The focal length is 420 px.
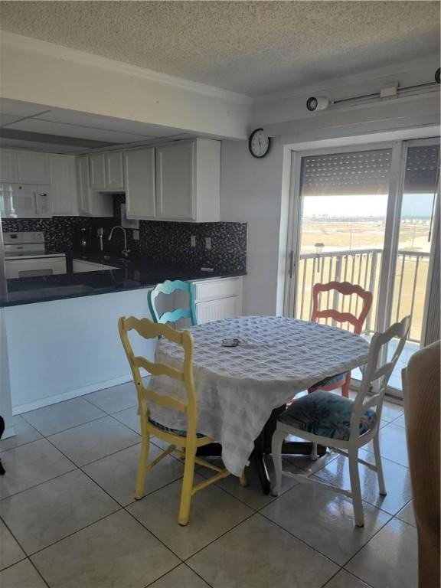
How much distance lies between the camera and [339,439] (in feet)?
6.42

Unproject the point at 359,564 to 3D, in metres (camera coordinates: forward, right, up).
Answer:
(1.75, 0.57, -1.12)

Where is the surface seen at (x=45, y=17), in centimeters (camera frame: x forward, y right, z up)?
(210, -87, 138)

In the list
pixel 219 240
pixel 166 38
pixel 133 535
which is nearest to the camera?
pixel 133 535

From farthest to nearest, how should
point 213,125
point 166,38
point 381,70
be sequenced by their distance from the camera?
1. point 213,125
2. point 381,70
3. point 166,38

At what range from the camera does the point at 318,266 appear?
12.2 ft

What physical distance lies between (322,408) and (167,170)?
2698 millimetres

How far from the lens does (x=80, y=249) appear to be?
18.9ft

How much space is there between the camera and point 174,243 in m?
4.52

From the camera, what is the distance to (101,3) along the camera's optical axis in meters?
1.95

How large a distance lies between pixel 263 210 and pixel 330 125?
0.91 meters

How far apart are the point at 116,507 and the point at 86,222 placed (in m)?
4.43

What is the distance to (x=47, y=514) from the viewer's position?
6.61 feet

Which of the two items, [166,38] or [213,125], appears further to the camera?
[213,125]

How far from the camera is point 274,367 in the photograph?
2002 millimetres

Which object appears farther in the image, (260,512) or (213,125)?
(213,125)

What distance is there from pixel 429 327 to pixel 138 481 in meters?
2.26

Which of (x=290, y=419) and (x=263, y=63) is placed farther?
(x=263, y=63)

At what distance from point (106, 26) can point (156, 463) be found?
7.59 feet

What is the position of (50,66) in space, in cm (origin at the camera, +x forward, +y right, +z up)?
(252, -101, 136)

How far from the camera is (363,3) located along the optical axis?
1.91 metres

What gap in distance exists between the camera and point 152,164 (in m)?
4.05

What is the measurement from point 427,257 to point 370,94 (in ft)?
3.98
